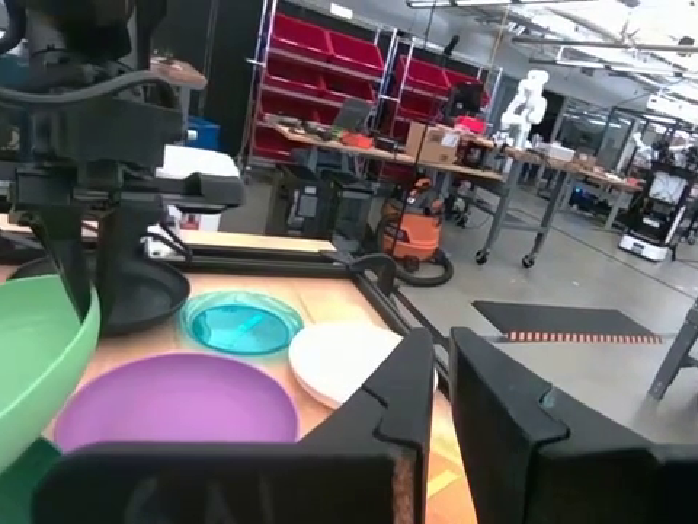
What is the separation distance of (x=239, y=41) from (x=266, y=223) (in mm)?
1481

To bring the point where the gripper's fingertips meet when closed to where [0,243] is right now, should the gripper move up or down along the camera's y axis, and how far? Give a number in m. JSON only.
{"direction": "up", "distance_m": 0.041}

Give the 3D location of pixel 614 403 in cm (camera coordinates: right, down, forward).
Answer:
(136.3, 72.9, 229.4)

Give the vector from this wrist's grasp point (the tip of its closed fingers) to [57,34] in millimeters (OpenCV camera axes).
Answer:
(-173, -139, 154)

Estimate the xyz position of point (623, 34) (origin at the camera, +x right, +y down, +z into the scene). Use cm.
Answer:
(298.6, -248.5, 487.0)

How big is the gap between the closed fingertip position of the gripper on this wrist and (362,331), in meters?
0.548

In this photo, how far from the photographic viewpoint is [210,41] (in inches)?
140.64

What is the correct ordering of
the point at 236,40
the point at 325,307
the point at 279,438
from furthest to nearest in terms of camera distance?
the point at 236,40
the point at 325,307
the point at 279,438

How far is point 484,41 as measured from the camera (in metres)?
5.079

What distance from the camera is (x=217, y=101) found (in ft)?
12.284

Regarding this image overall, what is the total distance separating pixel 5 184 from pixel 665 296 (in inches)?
192.33

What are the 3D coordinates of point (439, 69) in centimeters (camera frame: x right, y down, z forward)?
(81.1, -171.2, 413.3)

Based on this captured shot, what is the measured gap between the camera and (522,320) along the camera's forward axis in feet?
9.465

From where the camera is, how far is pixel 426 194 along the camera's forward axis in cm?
325.8

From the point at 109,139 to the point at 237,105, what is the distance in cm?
378.9

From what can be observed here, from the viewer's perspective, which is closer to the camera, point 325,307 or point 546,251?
point 325,307

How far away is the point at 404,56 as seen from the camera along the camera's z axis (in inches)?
154.61

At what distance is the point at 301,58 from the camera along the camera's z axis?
3608 mm

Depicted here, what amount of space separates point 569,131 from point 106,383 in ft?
19.118

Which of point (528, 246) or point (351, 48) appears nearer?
point (351, 48)

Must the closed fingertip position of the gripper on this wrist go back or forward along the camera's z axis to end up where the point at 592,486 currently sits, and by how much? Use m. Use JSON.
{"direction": "back", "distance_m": 0.065}

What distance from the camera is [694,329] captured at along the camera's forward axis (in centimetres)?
225.9

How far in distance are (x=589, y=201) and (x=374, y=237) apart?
4.142m

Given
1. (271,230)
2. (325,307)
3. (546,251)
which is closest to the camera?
(325,307)

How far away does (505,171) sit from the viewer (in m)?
3.570

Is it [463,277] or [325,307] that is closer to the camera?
[325,307]

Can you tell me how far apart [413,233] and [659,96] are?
156.88 inches
